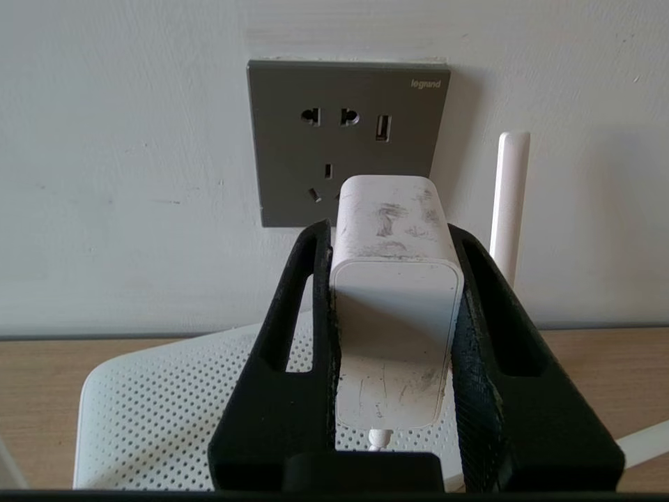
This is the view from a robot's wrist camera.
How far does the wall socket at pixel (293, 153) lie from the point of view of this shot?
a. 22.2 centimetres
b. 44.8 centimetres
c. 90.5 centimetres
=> a. 22.2 centimetres
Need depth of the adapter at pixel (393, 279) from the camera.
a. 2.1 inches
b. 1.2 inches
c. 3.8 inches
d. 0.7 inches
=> c. 3.8 inches
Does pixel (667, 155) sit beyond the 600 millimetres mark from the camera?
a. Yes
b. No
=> b. No
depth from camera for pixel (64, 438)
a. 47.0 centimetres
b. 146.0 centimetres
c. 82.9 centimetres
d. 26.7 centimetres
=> d. 26.7 centimetres
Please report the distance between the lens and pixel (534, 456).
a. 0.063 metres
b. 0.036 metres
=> a. 0.063 metres
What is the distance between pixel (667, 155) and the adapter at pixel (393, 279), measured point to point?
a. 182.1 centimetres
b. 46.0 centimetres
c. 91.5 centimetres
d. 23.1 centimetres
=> d. 23.1 centimetres
